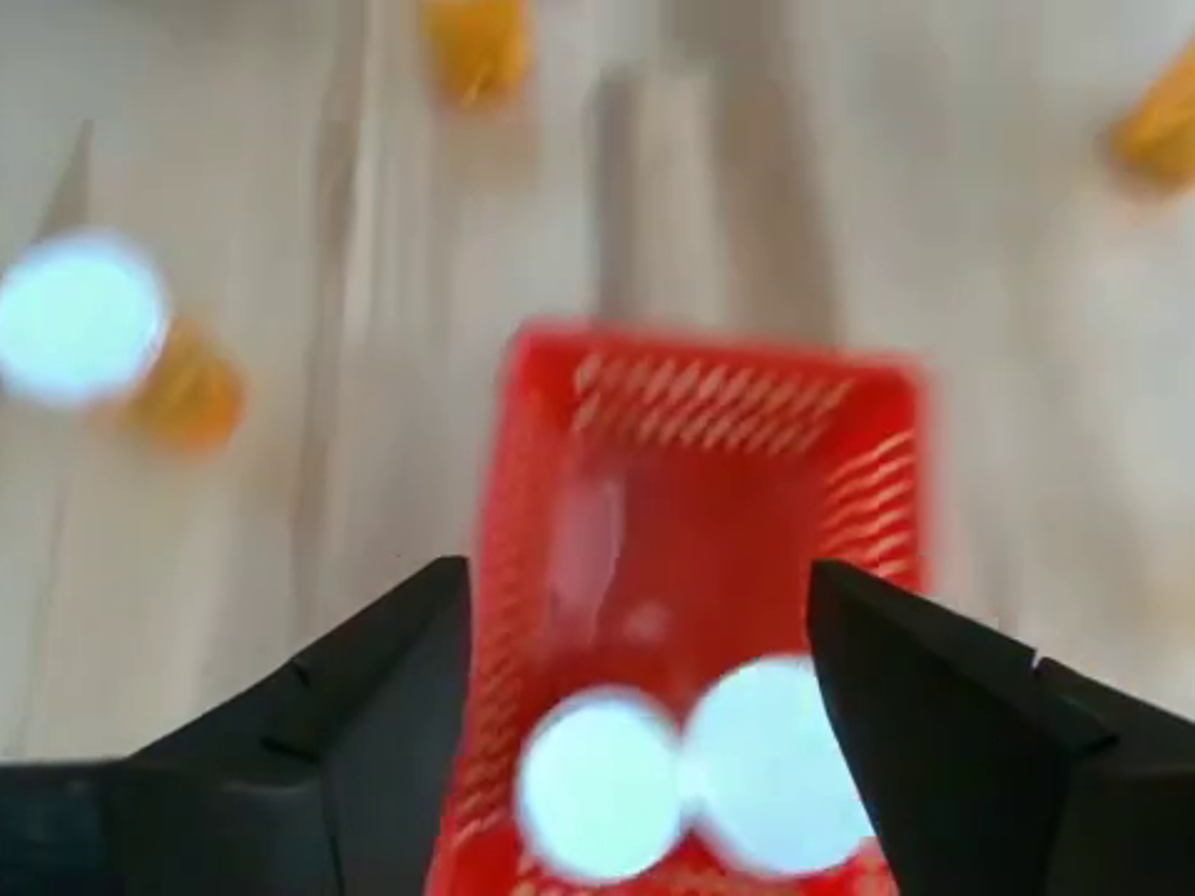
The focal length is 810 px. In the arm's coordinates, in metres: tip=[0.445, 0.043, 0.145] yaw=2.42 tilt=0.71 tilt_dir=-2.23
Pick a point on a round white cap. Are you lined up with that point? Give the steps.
Round white cap: at (601, 822)
Going straight down, the gripper lands at: (637, 672)
Gap right in the picture ≈ -0.010 m
Gap up in the picture ≈ -0.037 m
Picture right, in the arm's axes = (cos(yaw), sin(yaw)) = (cos(2.42), sin(2.42)) = (-0.751, 0.661)
Picture up, in the arm's axes = (-sin(yaw), cos(yaw)) = (-0.661, -0.751)
Move = gap right × picture right + gap up × picture up = -0.010 × (-0.751, 0.661) + (-0.037) × (-0.661, -0.751) = (0.032, 0.021) m
New position = tip + move = (0.445, 0.043) + (0.032, 0.021) = (0.477, 0.064) m
Distance to move = √(0.032² + 0.021²) = 0.038 m
Lined up (within 0.02 m)? 0.038 ≥ 0.02, so no
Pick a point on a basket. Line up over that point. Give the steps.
Basket: at (705, 461)
Going straight down, the gripper lands at: (637, 672)
Gap right in the picture ≈ 0.023 m
Gap up in the picture ≈ 0.067 m
Picture right, in the arm's axes = (cos(yaw), sin(yaw)) = (cos(2.42), sin(2.42)) = (-0.751, 0.661)
Picture up, in the arm's axes = (-sin(yaw), cos(yaw)) = (-0.661, -0.751)
Move = gap right × picture right + gap up × picture up = 0.023 × (-0.751, 0.661) + 0.067 × (-0.661, -0.751) = (-0.062, -0.035) m
New position = tip + move = (0.445, 0.043) + (-0.062, -0.035) = (0.383, 0.008) m
Distance to move = √((-0.062)² + (-0.035)²) = 0.071 m
Already lined up (within 0.02 m)? 0.071 ≥ 0.02, so no
